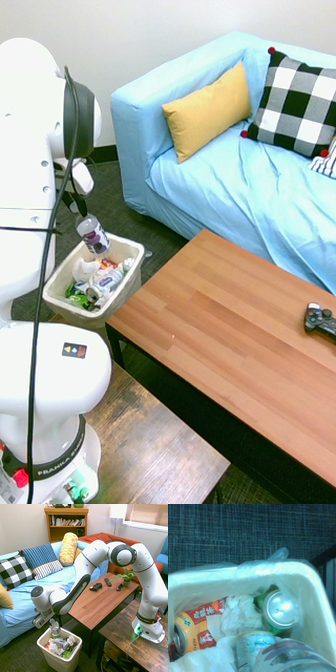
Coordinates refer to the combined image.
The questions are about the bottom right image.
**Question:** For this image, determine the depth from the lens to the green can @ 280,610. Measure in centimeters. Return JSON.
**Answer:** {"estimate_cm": 40.3}

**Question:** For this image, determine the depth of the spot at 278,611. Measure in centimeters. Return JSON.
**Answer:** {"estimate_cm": 40.3}

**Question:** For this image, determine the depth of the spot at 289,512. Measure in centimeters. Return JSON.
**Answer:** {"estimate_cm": 56.1}

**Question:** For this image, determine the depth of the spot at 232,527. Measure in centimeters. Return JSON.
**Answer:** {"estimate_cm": 52.5}

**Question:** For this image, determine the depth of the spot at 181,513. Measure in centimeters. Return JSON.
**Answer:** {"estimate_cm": 50.7}

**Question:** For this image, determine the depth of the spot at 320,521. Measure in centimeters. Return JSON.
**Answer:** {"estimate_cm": 57.6}

